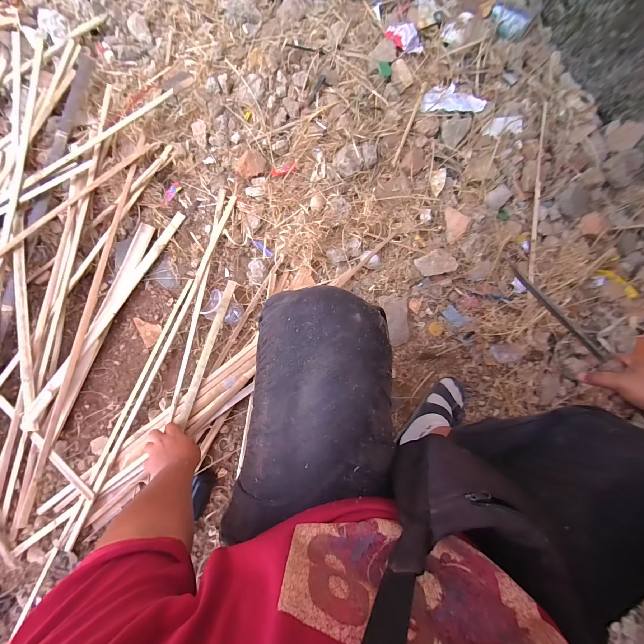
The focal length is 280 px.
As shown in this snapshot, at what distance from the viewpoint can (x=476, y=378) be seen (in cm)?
77.5

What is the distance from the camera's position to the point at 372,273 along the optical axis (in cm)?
74.4

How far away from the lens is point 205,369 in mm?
698

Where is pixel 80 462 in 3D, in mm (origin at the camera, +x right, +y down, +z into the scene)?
(-556, 324, 640)

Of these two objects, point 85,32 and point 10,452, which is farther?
point 85,32

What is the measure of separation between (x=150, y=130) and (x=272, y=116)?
31.3cm

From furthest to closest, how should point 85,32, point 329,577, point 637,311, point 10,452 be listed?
point 637,311 → point 85,32 → point 10,452 → point 329,577

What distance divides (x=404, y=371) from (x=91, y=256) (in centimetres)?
85.0

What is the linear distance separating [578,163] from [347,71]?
724 mm

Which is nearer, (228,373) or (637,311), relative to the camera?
(228,373)

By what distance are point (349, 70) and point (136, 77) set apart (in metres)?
0.562

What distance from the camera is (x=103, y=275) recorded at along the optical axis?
67.6 centimetres

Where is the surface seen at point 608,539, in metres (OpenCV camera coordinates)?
(0.325, 0.246, 0.315)

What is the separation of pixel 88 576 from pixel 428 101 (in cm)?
112.6

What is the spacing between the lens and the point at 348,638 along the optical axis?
0.576ft

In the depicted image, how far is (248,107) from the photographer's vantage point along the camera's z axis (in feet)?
2.447

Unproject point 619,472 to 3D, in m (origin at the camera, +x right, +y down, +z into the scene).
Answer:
(0.356, 0.180, 0.333)

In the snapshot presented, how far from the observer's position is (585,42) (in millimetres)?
813

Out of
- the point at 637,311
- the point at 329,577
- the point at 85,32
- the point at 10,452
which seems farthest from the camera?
the point at 637,311

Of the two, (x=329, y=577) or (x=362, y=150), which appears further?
(x=362, y=150)

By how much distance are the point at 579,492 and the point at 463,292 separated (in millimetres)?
518

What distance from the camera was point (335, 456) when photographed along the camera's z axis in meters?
0.316

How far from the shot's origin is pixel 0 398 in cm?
61.7
